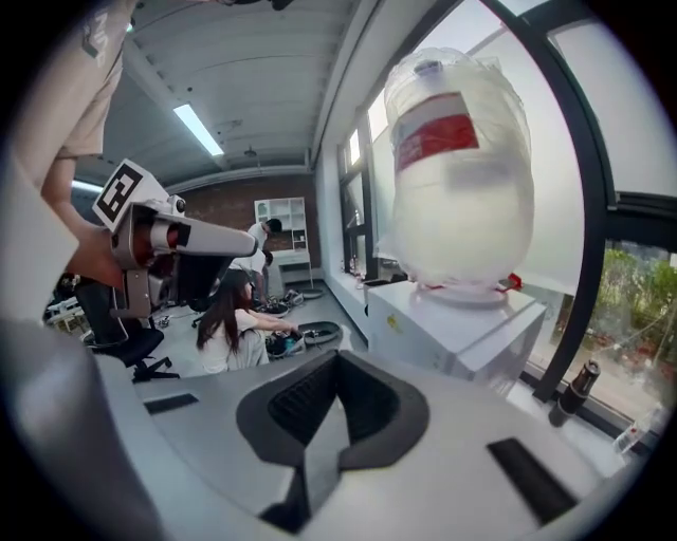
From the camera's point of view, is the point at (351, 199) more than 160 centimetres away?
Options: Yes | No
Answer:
Yes
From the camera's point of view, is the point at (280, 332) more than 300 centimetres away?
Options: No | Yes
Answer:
No
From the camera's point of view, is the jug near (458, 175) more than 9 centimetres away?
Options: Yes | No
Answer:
Yes
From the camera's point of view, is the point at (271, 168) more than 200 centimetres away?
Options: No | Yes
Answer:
Yes
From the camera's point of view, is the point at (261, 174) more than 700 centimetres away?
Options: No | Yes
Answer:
No
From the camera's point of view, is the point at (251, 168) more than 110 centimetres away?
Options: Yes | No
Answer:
Yes
